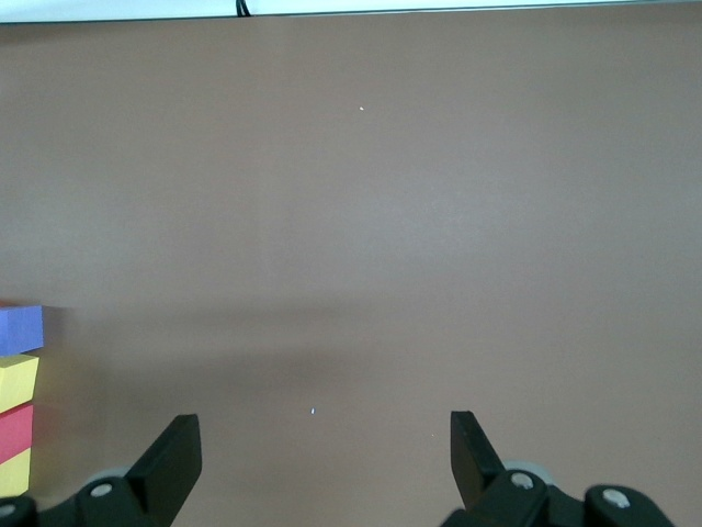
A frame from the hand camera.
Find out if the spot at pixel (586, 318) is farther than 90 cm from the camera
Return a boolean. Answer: false
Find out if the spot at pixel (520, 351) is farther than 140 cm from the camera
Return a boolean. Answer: false
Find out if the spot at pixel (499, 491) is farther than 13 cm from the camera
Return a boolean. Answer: false
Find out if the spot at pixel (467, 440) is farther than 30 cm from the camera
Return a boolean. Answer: false
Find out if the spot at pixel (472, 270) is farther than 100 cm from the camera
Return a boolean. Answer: false
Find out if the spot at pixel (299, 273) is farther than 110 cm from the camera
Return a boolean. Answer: false
